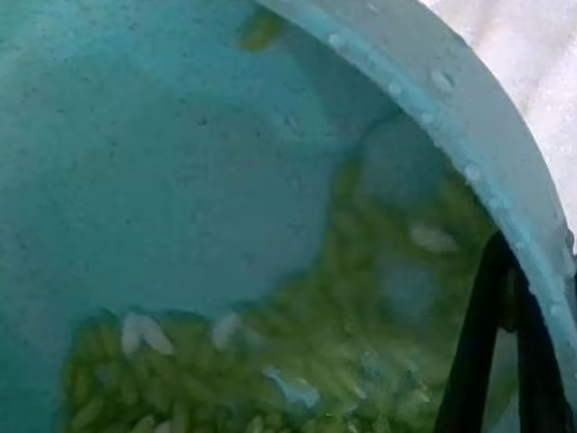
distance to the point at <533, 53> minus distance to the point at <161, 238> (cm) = 16.9
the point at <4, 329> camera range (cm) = 19.0
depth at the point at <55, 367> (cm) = 19.3
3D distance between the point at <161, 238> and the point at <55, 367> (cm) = 3.6
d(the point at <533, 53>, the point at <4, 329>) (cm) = 24.5
